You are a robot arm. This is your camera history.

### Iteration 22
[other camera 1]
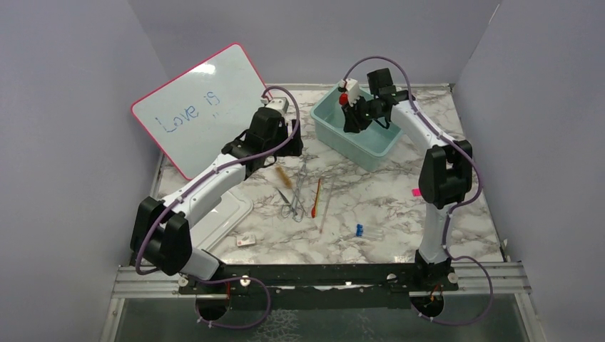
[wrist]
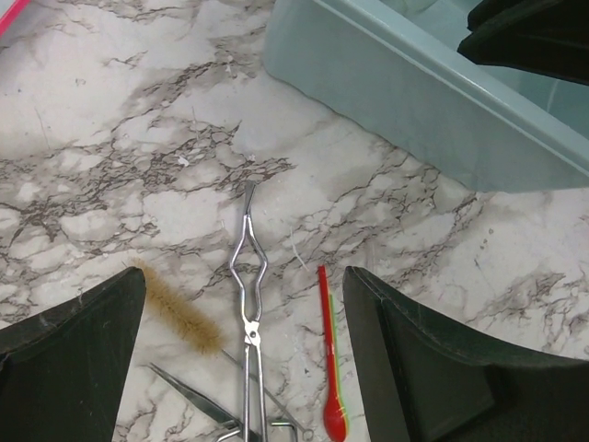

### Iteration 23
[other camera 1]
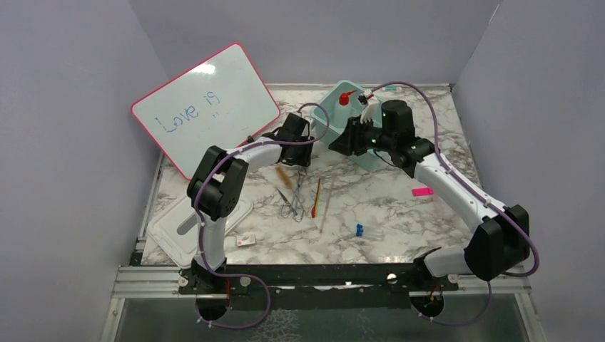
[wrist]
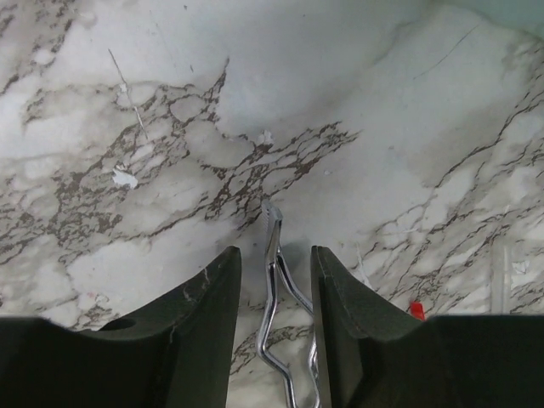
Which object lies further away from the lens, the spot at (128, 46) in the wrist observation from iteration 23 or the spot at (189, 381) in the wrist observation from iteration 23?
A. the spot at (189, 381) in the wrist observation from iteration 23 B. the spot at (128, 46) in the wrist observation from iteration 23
B

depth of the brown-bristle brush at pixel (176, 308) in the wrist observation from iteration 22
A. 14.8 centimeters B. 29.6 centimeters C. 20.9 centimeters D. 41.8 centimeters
B

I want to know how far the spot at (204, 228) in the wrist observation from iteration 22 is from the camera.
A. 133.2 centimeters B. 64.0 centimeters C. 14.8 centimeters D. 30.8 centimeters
D

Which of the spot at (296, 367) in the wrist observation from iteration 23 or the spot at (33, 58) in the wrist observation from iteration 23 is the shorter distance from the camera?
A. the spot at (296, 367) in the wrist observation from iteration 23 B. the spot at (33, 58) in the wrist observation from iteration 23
B

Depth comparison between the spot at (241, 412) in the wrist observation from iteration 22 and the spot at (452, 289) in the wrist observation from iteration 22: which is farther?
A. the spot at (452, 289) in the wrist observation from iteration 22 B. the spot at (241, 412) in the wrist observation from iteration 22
A

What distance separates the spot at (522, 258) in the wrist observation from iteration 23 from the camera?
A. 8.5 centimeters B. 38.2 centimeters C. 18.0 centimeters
C

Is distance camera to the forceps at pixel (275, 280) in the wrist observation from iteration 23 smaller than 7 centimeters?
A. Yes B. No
B

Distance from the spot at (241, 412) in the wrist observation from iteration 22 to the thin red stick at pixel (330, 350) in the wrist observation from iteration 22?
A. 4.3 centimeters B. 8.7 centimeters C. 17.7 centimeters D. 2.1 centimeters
B

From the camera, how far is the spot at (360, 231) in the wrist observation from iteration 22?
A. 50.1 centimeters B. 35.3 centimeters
B

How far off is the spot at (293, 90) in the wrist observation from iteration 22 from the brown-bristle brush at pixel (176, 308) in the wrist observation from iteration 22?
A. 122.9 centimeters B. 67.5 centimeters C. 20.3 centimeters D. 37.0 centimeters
C

